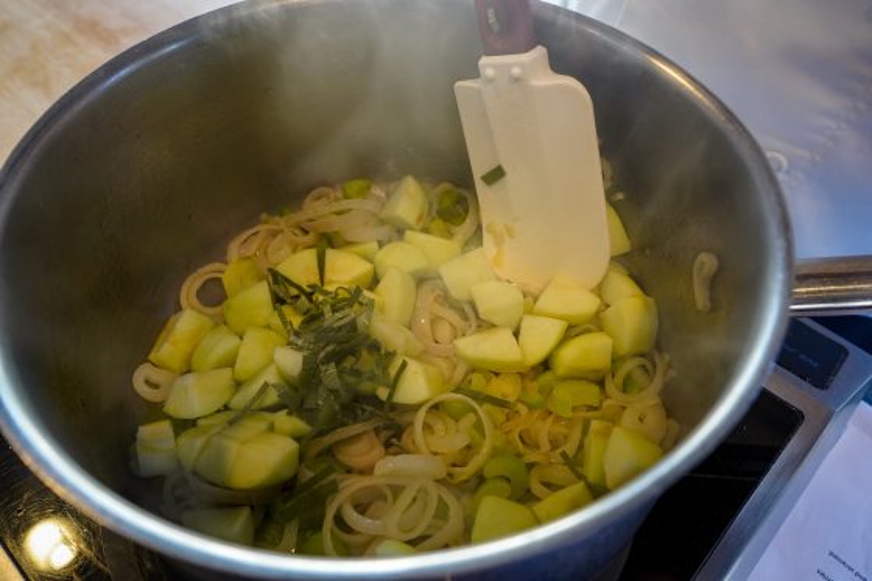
how long the food in pot at (396, 382) in real life
Report lengths in cm. Roughly is fine.

Based on the photo, the length of the food in pot at (396, 382) is estimated at 23 centimeters.

What is the depth value of the yellow apple cube at (567, 301) (cm)? Roughly is fine.

The z-distance from the camera to the yellow apple cube at (567, 301) is 49 centimeters.

What's the span of the yellow apple cube at (567, 301) along its longest direction (cm)? Roughly is fine.

Measured end to end, the yellow apple cube at (567, 301) is approximately 3 centimeters.

For a two-finger grasp, how wide is the spatula blade at (536, 172) (cm)? Roughly is fine.

The spatula blade at (536, 172) is roughly 6 centimeters across.

